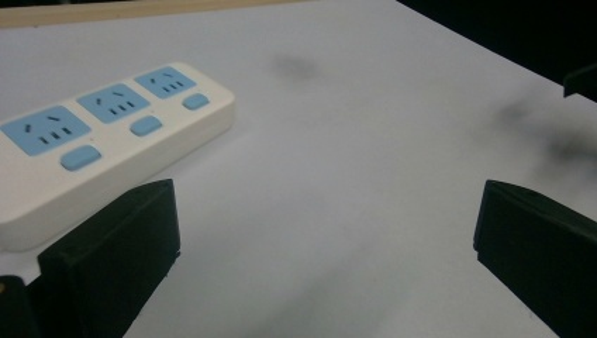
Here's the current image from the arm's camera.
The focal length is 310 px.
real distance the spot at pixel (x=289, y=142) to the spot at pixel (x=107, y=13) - 29 cm.
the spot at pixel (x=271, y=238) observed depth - 20 cm.
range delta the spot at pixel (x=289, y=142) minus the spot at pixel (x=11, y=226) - 12 cm.
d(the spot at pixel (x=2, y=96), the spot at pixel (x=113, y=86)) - 9 cm.
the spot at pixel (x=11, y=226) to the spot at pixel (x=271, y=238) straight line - 13 cm.
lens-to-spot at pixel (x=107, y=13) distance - 36 cm.
